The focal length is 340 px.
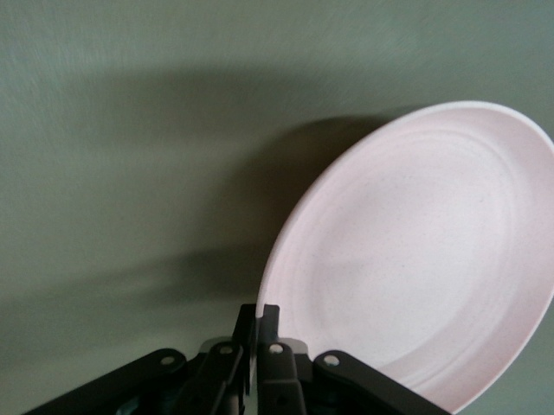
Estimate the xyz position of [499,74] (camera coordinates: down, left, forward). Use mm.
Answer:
(-80, -128, 194)

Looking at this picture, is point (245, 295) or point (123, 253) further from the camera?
point (245, 295)

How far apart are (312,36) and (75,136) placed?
0.11 meters

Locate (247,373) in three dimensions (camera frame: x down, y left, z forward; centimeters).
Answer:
(6.2, 1.2, 12.8)

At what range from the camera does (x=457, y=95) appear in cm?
19.0

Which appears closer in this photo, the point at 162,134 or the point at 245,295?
the point at 162,134

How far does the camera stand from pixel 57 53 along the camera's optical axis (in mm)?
129

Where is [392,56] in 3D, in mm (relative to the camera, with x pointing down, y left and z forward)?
(-80, -58, 171)

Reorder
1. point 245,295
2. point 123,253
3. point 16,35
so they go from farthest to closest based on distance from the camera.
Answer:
point 245,295 → point 123,253 → point 16,35

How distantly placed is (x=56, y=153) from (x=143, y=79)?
4.8 centimetres

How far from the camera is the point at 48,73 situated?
0.13m

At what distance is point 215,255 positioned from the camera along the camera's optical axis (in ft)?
0.57

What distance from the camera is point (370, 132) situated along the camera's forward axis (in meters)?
0.18

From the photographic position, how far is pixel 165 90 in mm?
145

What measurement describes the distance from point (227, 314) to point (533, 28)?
0.24m

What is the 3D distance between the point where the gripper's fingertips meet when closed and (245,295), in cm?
2.9

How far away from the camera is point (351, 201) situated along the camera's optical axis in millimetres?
163

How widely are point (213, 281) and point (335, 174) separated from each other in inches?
3.38

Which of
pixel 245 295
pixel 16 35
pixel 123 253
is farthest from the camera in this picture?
pixel 245 295

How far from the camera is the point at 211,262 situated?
17.5cm

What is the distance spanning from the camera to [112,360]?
0.578ft

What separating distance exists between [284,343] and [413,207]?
0.10 metres

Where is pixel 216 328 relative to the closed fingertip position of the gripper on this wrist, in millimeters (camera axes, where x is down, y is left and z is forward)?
(4, 25, 25)

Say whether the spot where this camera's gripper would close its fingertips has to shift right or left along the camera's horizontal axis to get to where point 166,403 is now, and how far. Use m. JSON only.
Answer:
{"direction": "left", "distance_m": 0.026}

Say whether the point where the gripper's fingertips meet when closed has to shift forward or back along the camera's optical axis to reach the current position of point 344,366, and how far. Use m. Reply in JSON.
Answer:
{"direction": "back", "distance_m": 0.057}

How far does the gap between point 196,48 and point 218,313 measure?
0.13 metres
